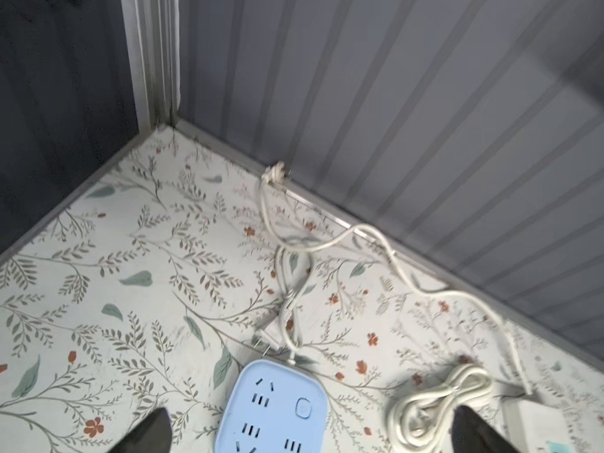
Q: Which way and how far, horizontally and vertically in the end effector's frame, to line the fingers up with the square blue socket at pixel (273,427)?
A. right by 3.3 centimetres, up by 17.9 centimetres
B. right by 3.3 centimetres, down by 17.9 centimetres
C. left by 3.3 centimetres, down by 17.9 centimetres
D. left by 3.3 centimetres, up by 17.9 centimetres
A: C
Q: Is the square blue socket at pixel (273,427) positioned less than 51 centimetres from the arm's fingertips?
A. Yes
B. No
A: A
